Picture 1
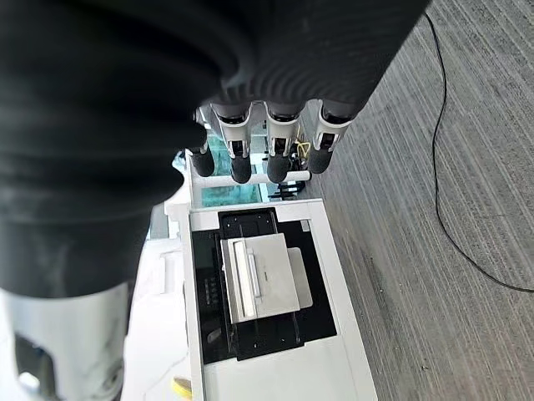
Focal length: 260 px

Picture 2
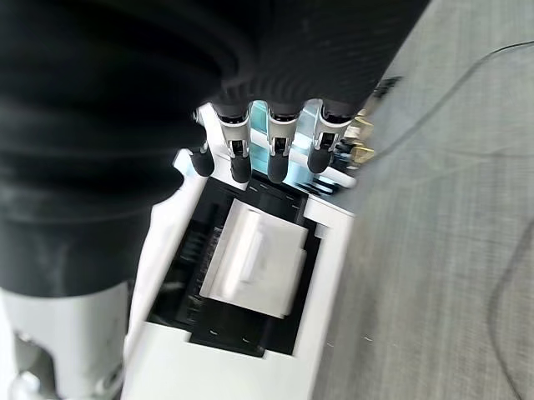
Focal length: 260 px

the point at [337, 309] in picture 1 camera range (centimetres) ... 107.2
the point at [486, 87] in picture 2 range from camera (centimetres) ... 76.4
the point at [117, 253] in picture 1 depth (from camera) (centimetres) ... 6.2
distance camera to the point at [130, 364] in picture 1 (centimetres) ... 126.5
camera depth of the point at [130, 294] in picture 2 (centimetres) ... 7.5
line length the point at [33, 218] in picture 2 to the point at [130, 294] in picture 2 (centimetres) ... 3.6
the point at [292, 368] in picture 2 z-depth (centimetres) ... 91.1
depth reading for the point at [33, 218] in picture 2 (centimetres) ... 4.7
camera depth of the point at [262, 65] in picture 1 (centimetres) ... 7.1
